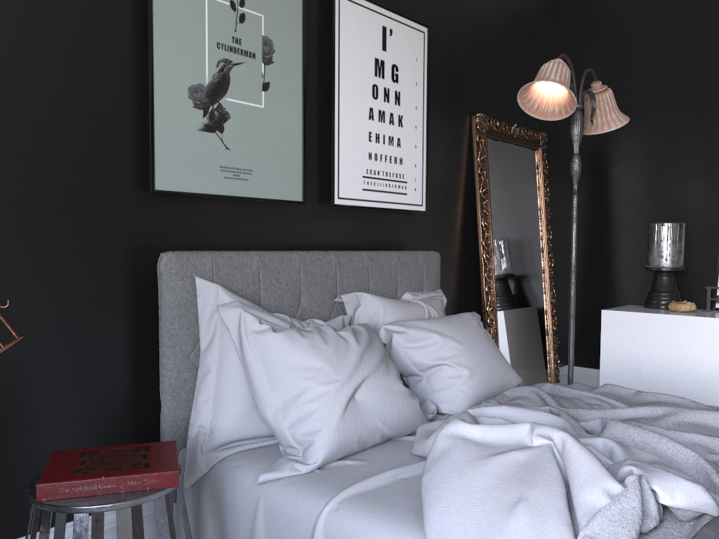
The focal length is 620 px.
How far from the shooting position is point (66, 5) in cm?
215

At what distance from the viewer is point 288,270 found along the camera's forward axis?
2.73 meters

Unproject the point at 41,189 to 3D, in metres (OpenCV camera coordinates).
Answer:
(-1.08, -0.32, 2.11)

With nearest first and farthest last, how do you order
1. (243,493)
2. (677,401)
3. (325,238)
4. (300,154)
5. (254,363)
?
(243,493)
(254,363)
(677,401)
(300,154)
(325,238)

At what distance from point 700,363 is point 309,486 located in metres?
3.15

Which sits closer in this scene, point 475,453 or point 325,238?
point 475,453

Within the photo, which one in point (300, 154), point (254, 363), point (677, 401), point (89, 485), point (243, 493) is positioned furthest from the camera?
point (300, 154)

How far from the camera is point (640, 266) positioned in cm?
487

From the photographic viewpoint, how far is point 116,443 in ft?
7.72

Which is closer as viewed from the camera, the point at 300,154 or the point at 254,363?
the point at 254,363

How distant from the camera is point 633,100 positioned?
4857 mm

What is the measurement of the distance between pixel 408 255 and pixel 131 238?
1522mm

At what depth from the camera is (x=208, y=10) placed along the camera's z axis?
8.24 ft

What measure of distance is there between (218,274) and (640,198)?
12.1ft

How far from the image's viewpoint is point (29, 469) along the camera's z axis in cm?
213

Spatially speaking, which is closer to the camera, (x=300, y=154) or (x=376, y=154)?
(x=300, y=154)

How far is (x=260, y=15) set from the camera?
270 centimetres

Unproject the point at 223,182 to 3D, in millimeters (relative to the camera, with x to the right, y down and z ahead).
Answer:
(-567, -414, 2598)

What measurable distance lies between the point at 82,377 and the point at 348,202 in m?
1.51

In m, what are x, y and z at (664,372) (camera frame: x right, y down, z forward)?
(2.04, 0.60, 4.16)

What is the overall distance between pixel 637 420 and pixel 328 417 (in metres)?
1.10

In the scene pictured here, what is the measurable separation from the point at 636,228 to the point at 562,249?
1.90 ft

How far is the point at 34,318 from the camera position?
2.12 meters
